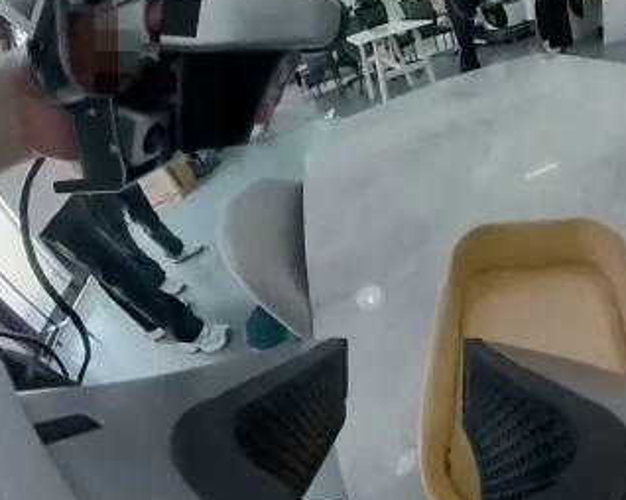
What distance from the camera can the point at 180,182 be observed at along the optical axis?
10.099 feet

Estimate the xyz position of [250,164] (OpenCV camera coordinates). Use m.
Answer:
(-0.633, -0.821, 2.940)

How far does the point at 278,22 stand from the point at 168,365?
62.93 inches

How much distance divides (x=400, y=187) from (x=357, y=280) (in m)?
0.134

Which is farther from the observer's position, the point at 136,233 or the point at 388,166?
the point at 136,233

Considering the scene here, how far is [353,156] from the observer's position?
44.3cm

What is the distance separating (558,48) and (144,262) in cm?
427.7

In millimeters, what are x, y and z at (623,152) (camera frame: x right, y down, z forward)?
(316, -92, 187)

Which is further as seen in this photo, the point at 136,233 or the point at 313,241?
the point at 136,233

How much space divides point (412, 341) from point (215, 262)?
178.3 centimetres

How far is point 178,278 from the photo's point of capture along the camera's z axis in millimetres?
1936

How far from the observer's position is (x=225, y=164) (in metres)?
3.339

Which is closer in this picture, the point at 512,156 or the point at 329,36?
the point at 329,36

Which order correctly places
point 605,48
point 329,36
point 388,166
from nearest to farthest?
point 329,36 < point 388,166 < point 605,48

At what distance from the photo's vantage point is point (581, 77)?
1.048 feet

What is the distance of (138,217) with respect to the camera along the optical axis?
1819mm

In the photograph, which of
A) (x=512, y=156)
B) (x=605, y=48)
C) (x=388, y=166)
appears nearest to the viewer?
(x=512, y=156)

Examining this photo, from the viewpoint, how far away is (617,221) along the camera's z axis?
0.159m

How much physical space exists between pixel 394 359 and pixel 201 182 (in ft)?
11.010

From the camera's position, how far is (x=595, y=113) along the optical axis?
247 mm

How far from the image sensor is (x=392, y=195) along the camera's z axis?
12.99 inches

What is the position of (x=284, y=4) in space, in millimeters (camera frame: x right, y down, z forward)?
(-18, -95, 98)
